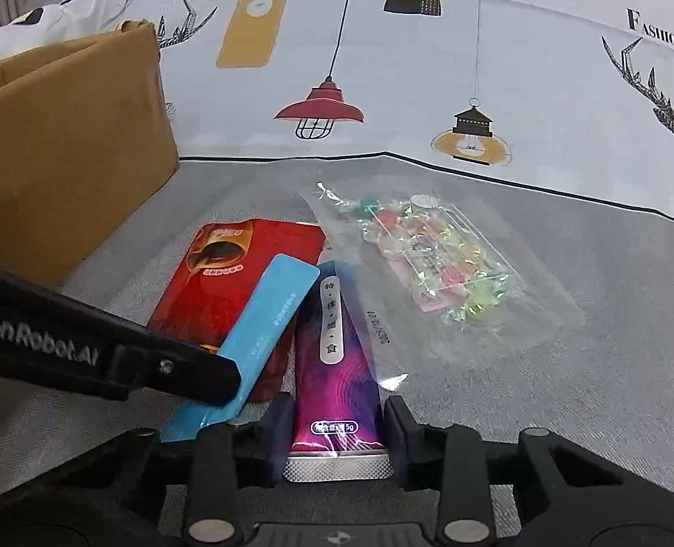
camera range to the white printed cloth at (518, 90) ... 34.8 centimeters
viewer distance to the purple packet at (336, 356) ... 15.3 centimeters
more remote of pixel (405, 445) and pixel (113, 430) ... pixel (113, 430)
the open cardboard box at (43, 148) camera range ... 20.7 centimeters
farther from lens, pixel (566, 46) or pixel (349, 470) ... pixel (566, 46)
distance from camera to pixel (482, 125) ... 34.7 centimeters
